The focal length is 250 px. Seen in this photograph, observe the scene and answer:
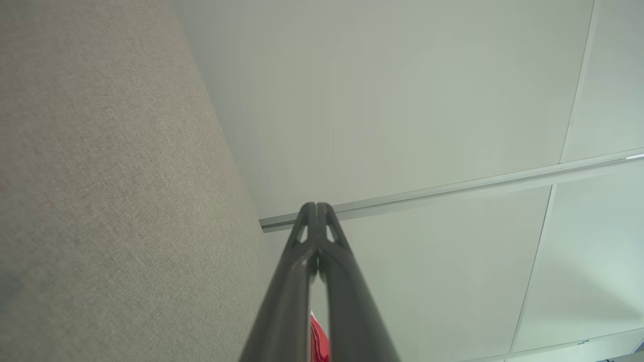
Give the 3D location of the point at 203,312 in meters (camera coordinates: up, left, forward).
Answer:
(-0.128, 0.108, 0.227)

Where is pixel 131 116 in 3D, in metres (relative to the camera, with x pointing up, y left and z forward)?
(0.045, 0.145, 0.187)

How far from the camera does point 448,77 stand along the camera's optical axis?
53.0 cm

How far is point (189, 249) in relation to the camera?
8.84 inches

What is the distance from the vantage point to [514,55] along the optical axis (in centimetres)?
50.6

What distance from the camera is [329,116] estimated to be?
1.920 feet

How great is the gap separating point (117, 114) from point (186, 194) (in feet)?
0.292

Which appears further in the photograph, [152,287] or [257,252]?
[257,252]

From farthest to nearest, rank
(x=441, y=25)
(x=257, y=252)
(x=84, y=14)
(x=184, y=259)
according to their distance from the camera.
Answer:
(x=441, y=25) → (x=257, y=252) → (x=184, y=259) → (x=84, y=14)

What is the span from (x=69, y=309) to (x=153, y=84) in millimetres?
180

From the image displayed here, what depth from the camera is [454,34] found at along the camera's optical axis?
49.3cm

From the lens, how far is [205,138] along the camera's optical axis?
29.6cm

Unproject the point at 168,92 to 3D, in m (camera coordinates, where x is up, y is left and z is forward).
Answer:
(0.080, 0.147, 0.238)

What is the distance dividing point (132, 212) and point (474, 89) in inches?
25.06

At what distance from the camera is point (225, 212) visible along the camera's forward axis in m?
0.309

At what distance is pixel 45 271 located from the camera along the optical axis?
4.62 inches

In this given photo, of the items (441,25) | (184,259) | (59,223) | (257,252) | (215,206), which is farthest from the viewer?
(441,25)

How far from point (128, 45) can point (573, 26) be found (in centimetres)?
75.8

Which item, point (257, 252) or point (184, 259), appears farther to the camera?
point (257, 252)

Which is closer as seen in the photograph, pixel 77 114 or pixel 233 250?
pixel 77 114

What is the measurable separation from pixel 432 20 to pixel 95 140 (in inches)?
22.35

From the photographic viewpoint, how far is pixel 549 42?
491 mm

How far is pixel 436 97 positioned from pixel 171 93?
0.516 m
